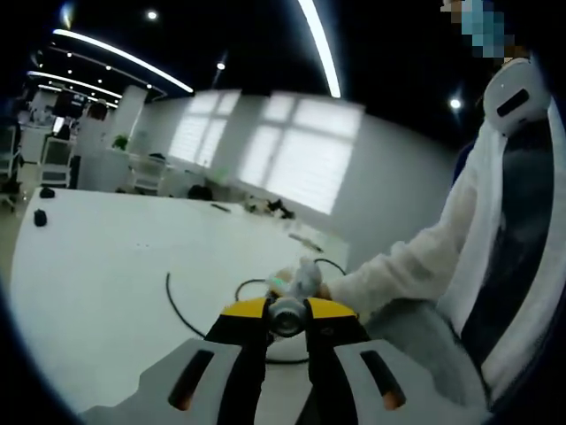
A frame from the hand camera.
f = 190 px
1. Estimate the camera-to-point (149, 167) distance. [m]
About 2.26 m.
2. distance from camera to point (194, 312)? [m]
About 0.33 m.
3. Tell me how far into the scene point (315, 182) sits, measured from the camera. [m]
About 2.56 m.
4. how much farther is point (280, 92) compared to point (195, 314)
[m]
About 2.36 m.
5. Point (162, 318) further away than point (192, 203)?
No.
